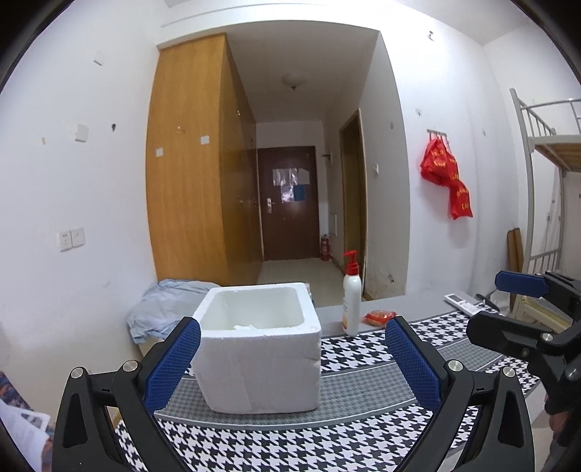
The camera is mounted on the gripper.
### Give me the depth of the spot at pixel x=174, y=381.
0.07 m

### Which of these is closer to the viewer: the spot at pixel x=283, y=212 or the spot at pixel x=162, y=166?
the spot at pixel x=162, y=166

### The spot at pixel x=447, y=175 closer than the spot at pixel x=281, y=415? Return a boolean.
false

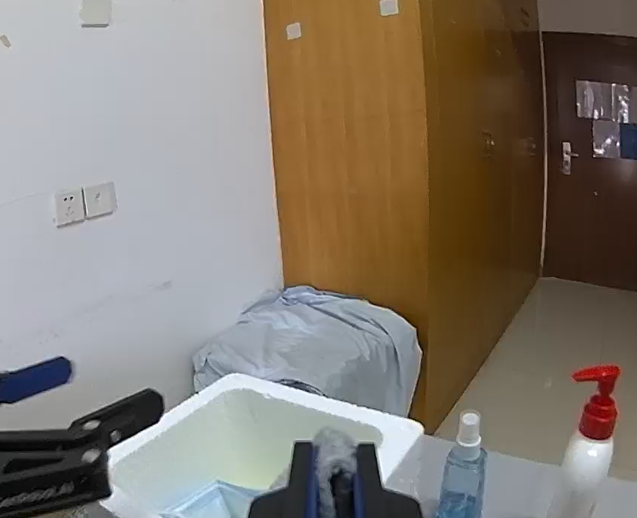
### Give me the depth of the spot at pixel x=188, y=287.
1.38 m

### Which of these is closer to the viewer: the spot at pixel x=389, y=131 or the spot at pixel x=292, y=302?
the spot at pixel x=389, y=131

### The spot at pixel x=251, y=20 closer than the spot at pixel x=142, y=511? Return a boolean.
false

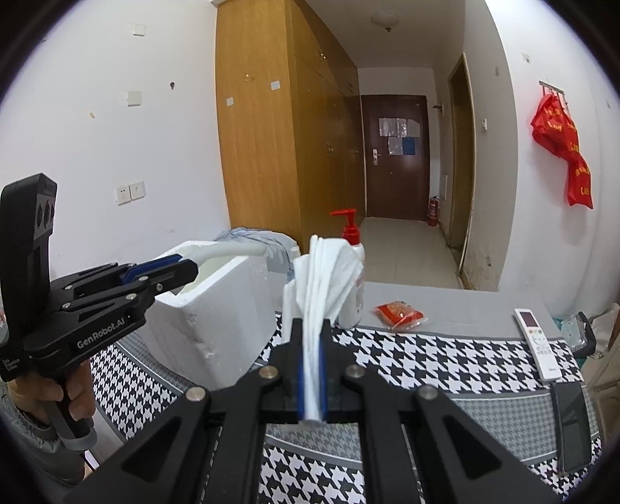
### Give me the depth of the spot at pixel x=447, y=140.
2.32 m

### Which of these is closer to the viewer: the spot at pixel x=395, y=94 or the spot at pixel x=126, y=280?
the spot at pixel x=126, y=280

### The spot at pixel x=460, y=252 closer than the spot at pixel x=254, y=165? Return a boolean.
false

